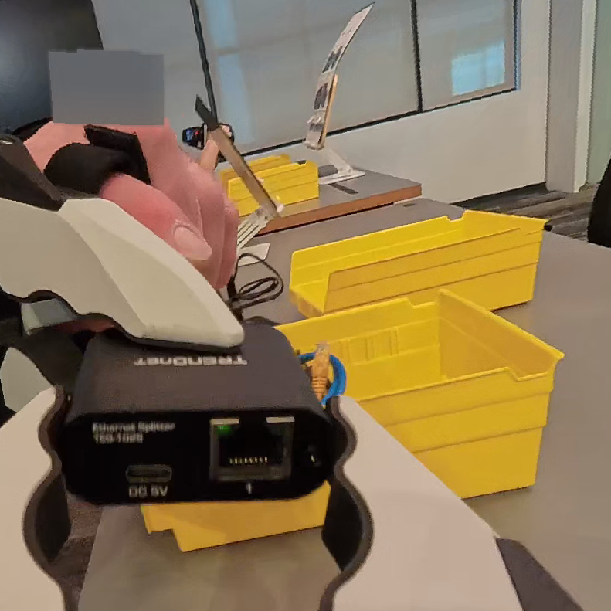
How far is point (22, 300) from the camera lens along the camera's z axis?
6.80 inches

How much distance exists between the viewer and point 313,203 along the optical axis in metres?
2.097

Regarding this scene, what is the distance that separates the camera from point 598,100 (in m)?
5.371

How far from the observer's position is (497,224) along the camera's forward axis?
3.298 ft

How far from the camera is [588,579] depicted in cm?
37.1

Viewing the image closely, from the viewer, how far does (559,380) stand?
65.3 cm

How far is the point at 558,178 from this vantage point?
555.9cm

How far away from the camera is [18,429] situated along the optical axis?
105 millimetres
